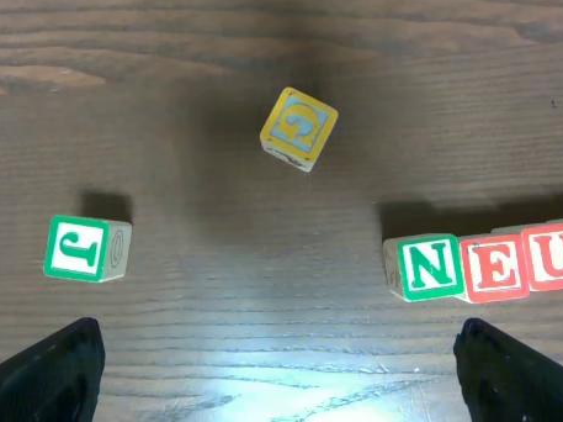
Q1. Does the hand's line of travel pass the yellow block seen at column 298, row 128 at a distance of 4.9 centimeters or less? Write 1 for yes and 0 for no.
A1. 1

